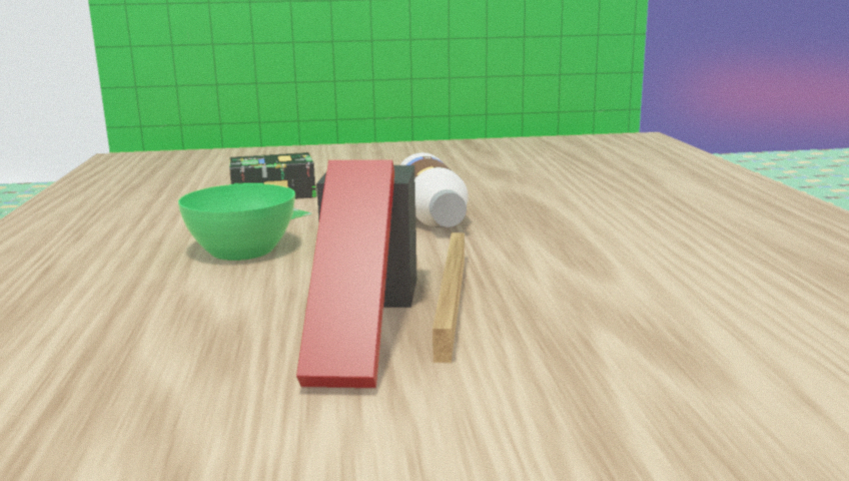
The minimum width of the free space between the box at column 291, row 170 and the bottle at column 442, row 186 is 93mm.
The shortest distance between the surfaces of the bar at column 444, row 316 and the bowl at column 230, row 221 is 131mm.
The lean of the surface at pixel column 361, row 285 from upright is 53°.
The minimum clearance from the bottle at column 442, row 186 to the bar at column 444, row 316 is 50mm.
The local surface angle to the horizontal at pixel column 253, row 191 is 82°.
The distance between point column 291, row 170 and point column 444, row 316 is 389mm.
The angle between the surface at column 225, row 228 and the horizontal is 74°.
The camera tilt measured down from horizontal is 18°.
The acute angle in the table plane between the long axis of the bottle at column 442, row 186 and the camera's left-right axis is 78°.
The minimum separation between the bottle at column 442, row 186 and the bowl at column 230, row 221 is 105mm.
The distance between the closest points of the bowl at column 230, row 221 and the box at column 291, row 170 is 113mm.
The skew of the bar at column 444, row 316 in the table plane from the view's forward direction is 6°.
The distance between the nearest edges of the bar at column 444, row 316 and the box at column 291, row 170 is 242mm.
